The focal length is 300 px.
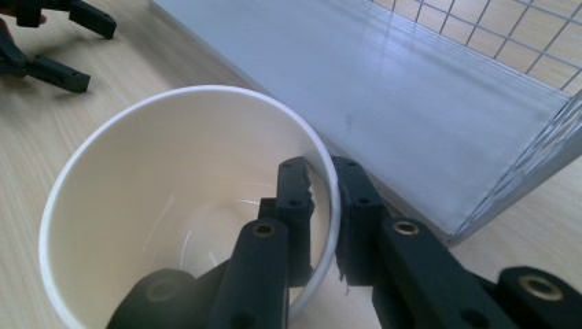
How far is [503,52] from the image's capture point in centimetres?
26.4

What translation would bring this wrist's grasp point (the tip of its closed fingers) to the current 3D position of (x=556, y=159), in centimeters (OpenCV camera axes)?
(7.7, -0.8, -1.7)

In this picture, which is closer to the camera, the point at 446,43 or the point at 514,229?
the point at 514,229

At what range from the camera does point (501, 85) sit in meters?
0.23

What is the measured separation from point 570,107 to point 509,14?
14.1 centimetres

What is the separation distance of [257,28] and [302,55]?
2.39 inches

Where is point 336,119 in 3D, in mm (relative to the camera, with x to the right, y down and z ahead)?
(34, -32, 218)

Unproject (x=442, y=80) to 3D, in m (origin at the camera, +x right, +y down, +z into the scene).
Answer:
(0.119, -0.066, 0.233)

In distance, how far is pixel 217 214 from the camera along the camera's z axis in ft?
0.59

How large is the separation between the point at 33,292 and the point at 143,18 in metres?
0.29

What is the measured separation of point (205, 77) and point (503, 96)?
9.70 inches

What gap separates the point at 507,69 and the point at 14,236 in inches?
15.02

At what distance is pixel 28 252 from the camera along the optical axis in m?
0.20

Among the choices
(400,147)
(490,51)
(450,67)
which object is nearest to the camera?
(400,147)

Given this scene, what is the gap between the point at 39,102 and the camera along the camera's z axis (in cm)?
27.3

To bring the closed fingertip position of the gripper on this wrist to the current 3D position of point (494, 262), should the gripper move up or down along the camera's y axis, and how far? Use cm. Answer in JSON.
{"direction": "down", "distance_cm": 5.1}

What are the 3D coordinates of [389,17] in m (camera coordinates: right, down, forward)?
(0.094, -0.140, 0.281)

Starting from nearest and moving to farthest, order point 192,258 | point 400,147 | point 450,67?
1. point 192,258
2. point 400,147
3. point 450,67

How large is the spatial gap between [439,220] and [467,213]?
0.02 metres

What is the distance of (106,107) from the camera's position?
26.5 cm

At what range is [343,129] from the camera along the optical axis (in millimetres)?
213

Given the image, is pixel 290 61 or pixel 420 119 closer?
pixel 420 119

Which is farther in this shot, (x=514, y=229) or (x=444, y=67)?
(x=444, y=67)

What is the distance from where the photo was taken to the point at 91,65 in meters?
0.30

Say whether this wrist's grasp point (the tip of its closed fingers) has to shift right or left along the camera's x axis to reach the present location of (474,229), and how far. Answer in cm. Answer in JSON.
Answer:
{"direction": "right", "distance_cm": 8.2}

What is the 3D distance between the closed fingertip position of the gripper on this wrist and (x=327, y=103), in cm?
12.8

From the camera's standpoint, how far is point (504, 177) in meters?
0.18
